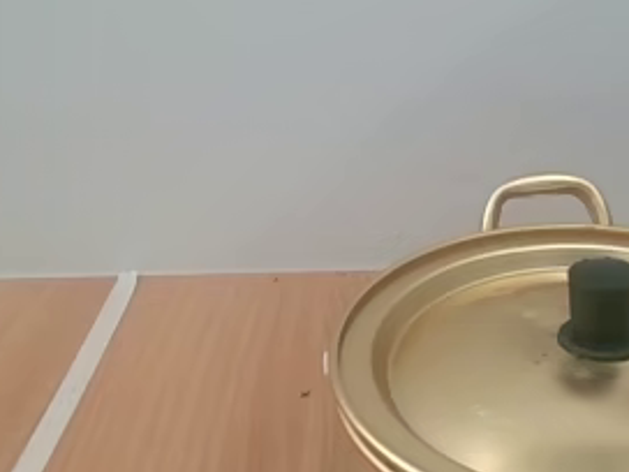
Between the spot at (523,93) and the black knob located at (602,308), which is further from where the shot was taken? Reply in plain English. Comparing the spot at (523,93) and the black knob located at (602,308), the more distant object is the spot at (523,93).
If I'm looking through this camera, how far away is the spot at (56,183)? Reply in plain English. Looking through the camera, the spot at (56,183) is about 19.7 in away.
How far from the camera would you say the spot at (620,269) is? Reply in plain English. Relative to the camera, the spot at (620,269) sits at a depth of 10.6 in.
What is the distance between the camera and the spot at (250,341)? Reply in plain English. Relative to the camera, the spot at (250,341) sits at a depth of 17.5 in.
